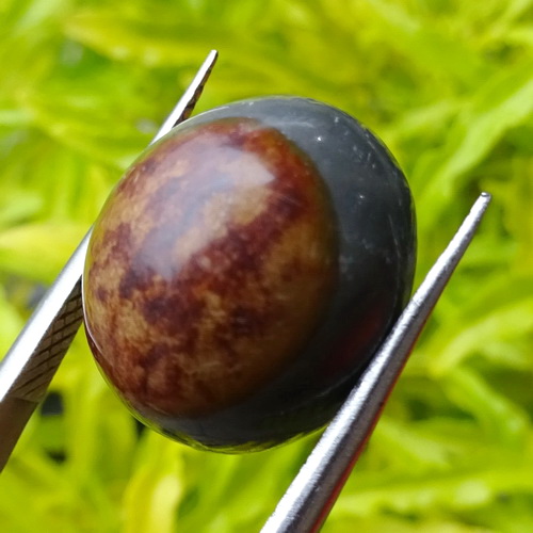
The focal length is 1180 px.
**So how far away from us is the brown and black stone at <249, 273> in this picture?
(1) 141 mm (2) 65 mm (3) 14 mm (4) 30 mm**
2

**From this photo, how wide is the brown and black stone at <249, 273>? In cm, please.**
1.7 cm

